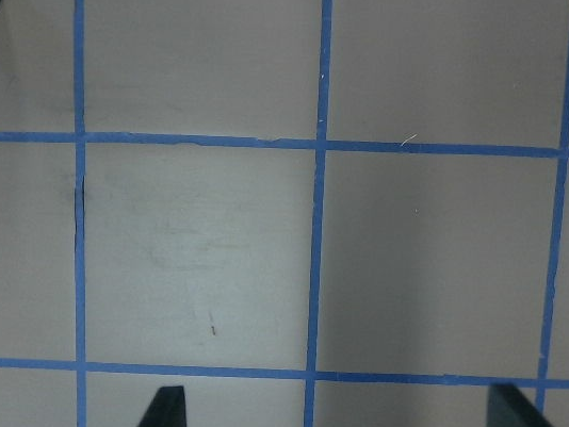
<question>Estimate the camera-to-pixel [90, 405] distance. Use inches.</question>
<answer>approx. 21 inches</answer>
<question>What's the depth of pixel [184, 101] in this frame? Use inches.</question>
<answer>approx. 19 inches</answer>
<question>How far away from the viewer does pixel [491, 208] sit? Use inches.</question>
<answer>approx. 19 inches</answer>
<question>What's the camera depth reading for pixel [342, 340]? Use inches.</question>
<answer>approx. 20 inches</answer>
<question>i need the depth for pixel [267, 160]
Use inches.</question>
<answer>approx. 20 inches</answer>
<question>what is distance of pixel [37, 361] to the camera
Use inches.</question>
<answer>approx. 21 inches</answer>
